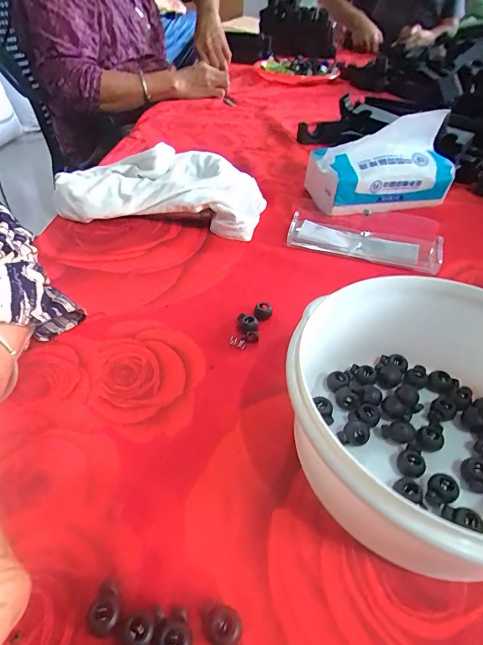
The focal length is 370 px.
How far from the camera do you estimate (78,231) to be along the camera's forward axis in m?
0.410

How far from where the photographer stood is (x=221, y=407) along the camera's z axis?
25.6cm

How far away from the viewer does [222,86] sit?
790mm

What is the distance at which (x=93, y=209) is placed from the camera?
1.314 ft

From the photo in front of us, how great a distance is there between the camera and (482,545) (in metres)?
0.130

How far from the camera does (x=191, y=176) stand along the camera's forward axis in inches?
16.77

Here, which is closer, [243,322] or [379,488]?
[379,488]

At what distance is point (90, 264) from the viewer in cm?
36.7

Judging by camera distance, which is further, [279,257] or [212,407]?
[279,257]

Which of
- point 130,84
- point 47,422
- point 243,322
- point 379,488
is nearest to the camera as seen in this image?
point 379,488

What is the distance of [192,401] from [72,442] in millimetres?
80

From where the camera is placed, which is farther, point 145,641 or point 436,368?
point 436,368

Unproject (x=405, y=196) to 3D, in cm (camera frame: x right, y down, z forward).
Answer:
(19.8, -15.1, 44.4)

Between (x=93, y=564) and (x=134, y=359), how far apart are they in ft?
0.440

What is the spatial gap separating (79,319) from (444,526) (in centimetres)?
28.1

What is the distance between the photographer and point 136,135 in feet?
2.076

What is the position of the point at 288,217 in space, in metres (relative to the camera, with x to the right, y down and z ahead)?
(0.057, -0.128, 0.448)

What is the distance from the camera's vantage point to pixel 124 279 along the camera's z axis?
13.90 inches

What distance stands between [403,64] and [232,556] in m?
1.131

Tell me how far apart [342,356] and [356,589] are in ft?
0.447

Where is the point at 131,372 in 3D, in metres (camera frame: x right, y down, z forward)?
(-0.082, 0.038, 0.276)

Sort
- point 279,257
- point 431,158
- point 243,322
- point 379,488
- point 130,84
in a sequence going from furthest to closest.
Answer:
point 130,84 → point 431,158 → point 279,257 → point 243,322 → point 379,488

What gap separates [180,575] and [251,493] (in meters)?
0.054
